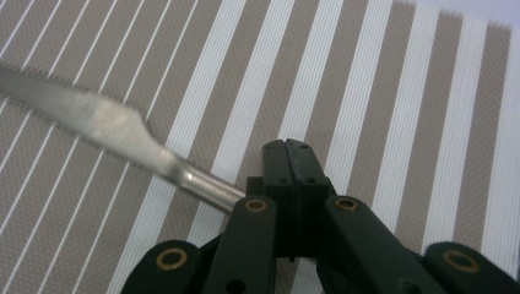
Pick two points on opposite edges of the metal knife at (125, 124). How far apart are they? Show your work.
Real size ≈ 2.0 cm
Edge pixels: (111, 151), (134, 109)
Size in the image = sqrt((134 - 111)^2 + (151 - 109)^2) = 48 px
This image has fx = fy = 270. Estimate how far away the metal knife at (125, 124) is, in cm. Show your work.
Depth = focal length * real size / size in the image = 270 * 2.0 / 48 = 11.2 cm
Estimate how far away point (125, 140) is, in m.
0.11
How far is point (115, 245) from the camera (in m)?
0.10
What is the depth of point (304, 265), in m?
0.10
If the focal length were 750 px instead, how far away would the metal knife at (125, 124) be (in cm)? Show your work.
Depth = focal length * real size / size in the image = 750 * 2.0 / 48 = 31.2 cm
